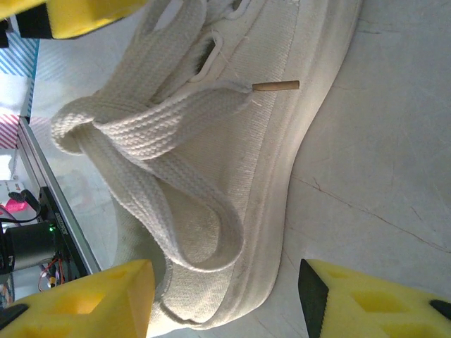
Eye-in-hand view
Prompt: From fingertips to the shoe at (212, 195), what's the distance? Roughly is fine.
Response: 33 mm.

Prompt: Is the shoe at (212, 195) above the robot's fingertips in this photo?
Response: Yes.

